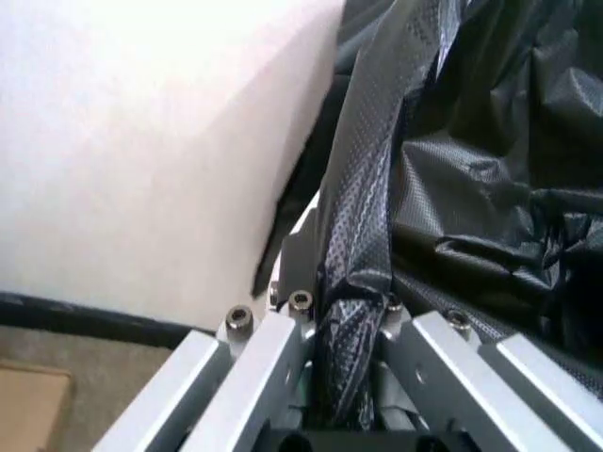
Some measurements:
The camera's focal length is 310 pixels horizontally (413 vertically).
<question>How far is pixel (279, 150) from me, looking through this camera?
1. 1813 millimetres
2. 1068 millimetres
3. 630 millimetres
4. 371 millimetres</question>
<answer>4.</answer>
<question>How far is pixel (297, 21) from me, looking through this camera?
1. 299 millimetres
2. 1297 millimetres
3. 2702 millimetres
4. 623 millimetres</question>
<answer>1.</answer>
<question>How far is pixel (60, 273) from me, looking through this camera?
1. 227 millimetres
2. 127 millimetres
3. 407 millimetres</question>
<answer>3.</answer>
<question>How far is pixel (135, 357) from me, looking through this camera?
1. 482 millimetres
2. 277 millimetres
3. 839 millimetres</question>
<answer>1.</answer>
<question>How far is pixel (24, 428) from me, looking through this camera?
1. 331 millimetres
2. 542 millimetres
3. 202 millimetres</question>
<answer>1.</answer>
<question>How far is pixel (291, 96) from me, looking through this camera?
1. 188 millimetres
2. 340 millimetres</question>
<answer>2.</answer>
